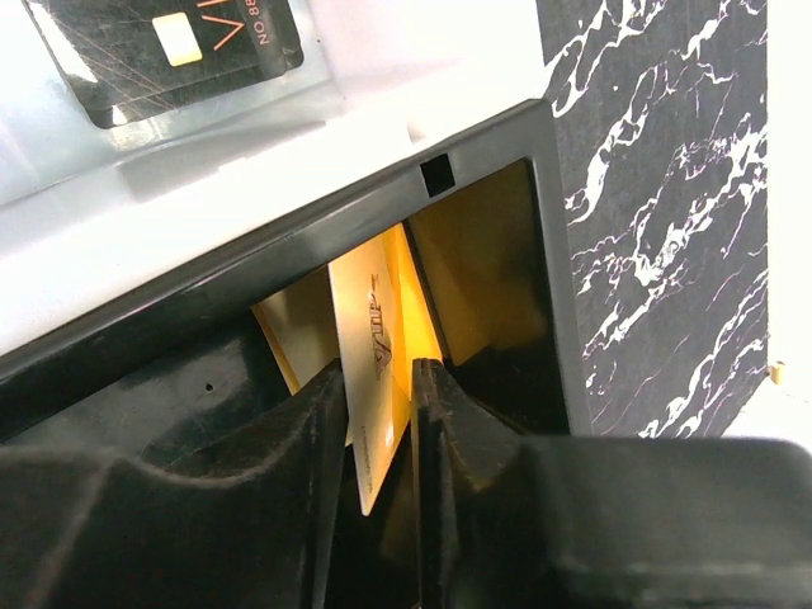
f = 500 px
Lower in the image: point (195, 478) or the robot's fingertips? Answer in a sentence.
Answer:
In the image, point (195, 478) appears lower than the robot's fingertips.
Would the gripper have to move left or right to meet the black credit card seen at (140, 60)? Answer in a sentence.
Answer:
The black credit card seen at (140, 60) is positioned to the gripper's left.
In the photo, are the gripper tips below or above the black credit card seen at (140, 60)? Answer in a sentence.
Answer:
The gripper tips appear below the black credit card seen at (140, 60) in the photo.
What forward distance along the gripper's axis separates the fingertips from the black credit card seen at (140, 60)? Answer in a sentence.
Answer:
Along the tool axis, the black credit card seen at (140, 60) sits beyond the tool tip by 4.4 cm.
